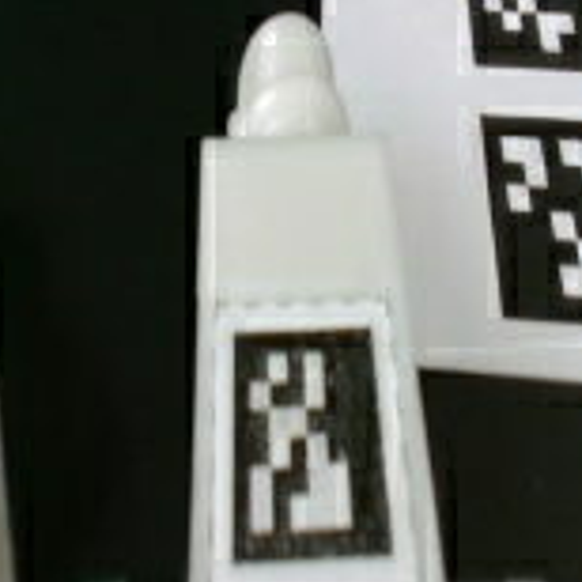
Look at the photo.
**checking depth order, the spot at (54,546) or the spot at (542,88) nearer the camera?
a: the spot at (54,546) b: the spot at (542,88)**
a

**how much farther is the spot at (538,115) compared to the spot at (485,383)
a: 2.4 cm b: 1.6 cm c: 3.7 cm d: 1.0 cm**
c

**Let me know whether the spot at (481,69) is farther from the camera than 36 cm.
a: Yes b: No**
b

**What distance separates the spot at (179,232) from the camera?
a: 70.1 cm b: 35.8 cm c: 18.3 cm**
c

